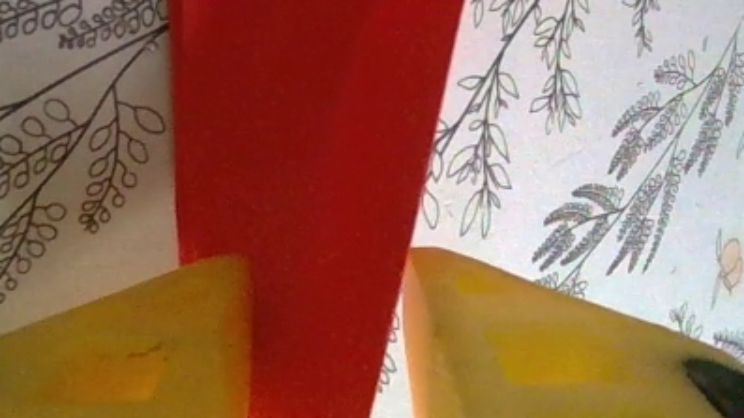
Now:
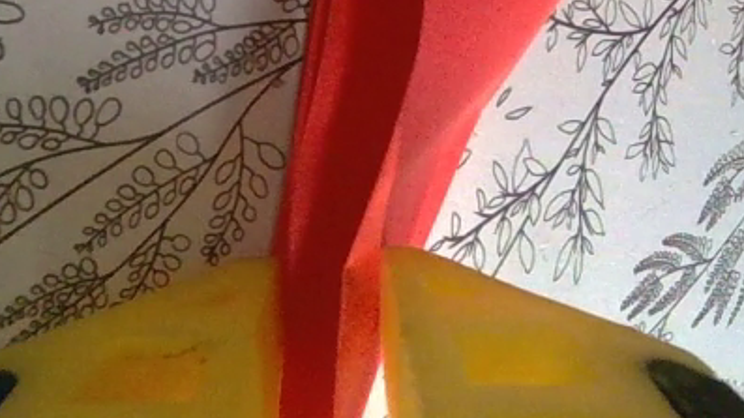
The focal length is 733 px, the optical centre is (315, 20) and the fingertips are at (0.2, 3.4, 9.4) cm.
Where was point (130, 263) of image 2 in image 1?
[1, 234]
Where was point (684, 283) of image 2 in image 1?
[597, 233]
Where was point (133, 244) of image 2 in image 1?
[3, 215]
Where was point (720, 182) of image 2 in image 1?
[629, 133]
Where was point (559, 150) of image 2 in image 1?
[460, 106]
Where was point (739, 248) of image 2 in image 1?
[651, 196]
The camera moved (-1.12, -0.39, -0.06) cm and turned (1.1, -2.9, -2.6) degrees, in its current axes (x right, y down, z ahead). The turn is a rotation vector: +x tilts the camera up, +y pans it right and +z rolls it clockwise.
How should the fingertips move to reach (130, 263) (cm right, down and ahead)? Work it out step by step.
Same point in image 1: (1, 234)
Lens distortion: small
With the camera's turn undone = (1, 234) rotated by (-1.1, 2.9, 2.6) degrees = (33, 231)
Parallax in x = 33 - 130 = -97 px
Pixels from centre = 33 - 315 = -282 px
Depth = (focal length * move right - pixels from centre * move ahead) / parallax = (733 * (-1.12) - (-282) * (-0.06)) / (-97) = (-820.96 - 16.92) / (-97) = -837.88 / (-97) = 8.6 cm
Right of the camera = (x - centre x) * depth / focal length = (130 - 315) * 8.6 / 733 = -2.2 cm
Down from the camera = (y - centre y) * depth / focal length = (263 - 20) * 8.6 / 733 = 2.9 cm
From the fingertips = (right, down, depth) - fingertips = (-2.2, 2.9, 8.6) - (0.2, 3.4, 9.4) = (-2.4, -0.5, -0.8) cm
Would the fingertips close on that exact spot? maybe
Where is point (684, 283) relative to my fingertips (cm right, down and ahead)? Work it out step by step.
Same point in image 1: (597, 233)
Lens distortion: small
With the camera's turn undone = (597, 233) rotated by (-1.1, 2.9, 2.6) degrees = (632, 267)
Parallax in x = 632 - 684 = -52 px
Pixels from centre = 632 - 315 = 317 px
Depth = (focal length * move right - pixels from centre * move ahead) / parallax = (733 * (-1.12) - 317 * (-0.06)) / (-52) = (-820.96 - (-19.02)) / (-52) = -801.94 / (-52) = 15.4 cm
Right of the camera ~ 7.9 cm
Down from the camera ~ 5.6 cm
From the fingertips = (right, down, depth) - fingertips = (7.9, 5.6, 15.4) - (0.2, 3.4, 9.4) = (7.7, 2.2, 6.0) cm
Would the fingertips close on that exact spot? no
